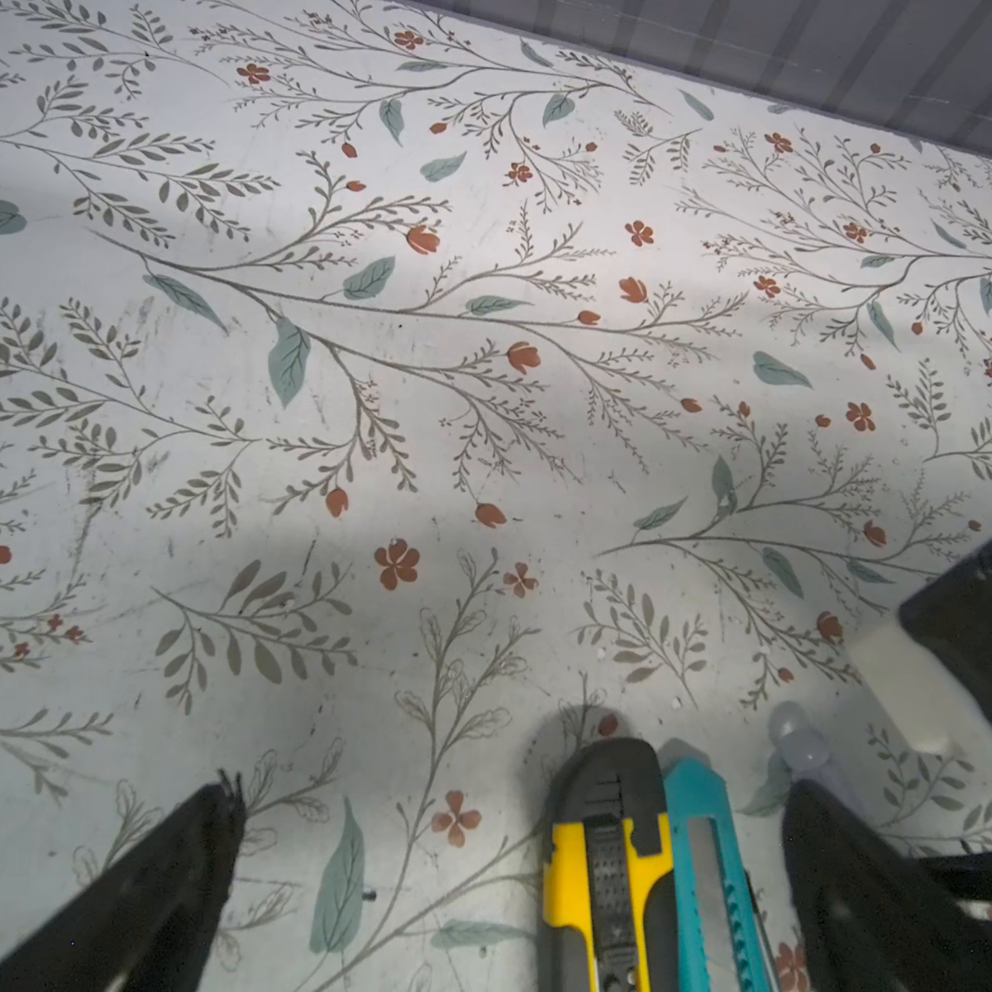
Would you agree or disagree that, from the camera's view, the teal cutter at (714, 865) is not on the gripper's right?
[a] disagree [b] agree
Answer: a
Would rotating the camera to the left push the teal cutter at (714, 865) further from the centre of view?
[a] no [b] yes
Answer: b
